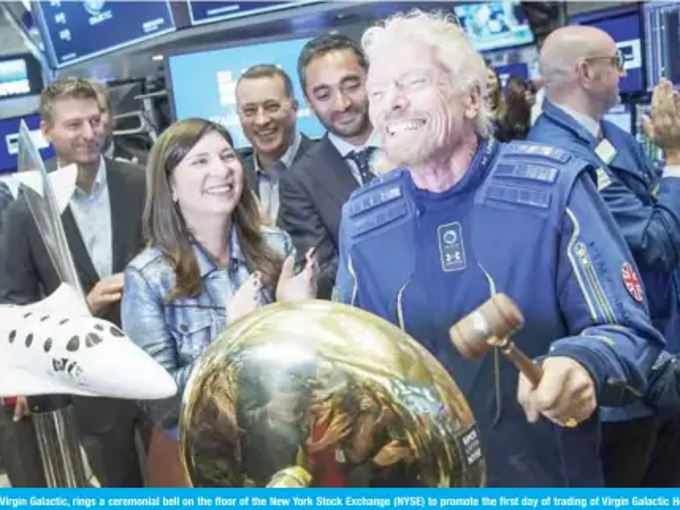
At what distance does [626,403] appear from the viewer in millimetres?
942

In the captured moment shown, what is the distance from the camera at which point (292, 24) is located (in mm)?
2331

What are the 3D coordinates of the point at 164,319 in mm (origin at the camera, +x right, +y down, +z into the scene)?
(-238, 87, 1276)

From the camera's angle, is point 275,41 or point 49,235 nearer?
point 49,235

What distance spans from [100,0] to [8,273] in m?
0.99

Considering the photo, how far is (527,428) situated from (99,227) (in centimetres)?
93

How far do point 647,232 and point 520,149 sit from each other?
0.40 meters

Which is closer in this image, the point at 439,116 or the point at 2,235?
the point at 439,116

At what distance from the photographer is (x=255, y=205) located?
4.51 feet

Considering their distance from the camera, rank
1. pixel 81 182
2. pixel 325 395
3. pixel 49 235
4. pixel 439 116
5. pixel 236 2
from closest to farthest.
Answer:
pixel 325 395
pixel 439 116
pixel 49 235
pixel 81 182
pixel 236 2

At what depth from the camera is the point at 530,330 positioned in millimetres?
992

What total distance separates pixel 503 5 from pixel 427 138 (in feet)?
10.7

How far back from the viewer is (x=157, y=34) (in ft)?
7.58

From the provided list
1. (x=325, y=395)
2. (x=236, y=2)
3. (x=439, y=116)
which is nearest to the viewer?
(x=325, y=395)

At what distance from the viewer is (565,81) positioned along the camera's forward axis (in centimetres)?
158

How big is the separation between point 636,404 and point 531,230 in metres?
0.27

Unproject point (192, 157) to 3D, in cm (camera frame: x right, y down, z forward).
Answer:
(-20, -13, 128)

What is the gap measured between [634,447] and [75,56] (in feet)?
5.85

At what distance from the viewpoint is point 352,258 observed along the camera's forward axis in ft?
3.49

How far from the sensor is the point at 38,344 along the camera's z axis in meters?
0.97

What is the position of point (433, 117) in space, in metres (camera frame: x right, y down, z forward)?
(0.09, -0.14, 0.97)

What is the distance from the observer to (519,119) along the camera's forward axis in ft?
7.24

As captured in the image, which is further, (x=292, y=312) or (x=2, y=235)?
(x=2, y=235)
